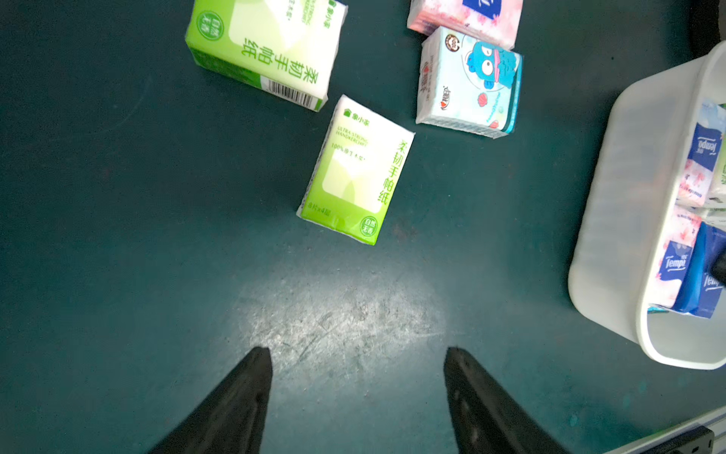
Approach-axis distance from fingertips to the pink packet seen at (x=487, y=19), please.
Approximately 14.2 cm
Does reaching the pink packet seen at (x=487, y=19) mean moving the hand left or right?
Right
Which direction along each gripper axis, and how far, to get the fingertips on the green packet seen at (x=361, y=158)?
0.1 cm to the right, 5.1 cm up, 8.9 cm forward
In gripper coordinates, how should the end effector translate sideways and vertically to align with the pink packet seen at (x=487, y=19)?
8.4 cm to the right, 12.3 cm up
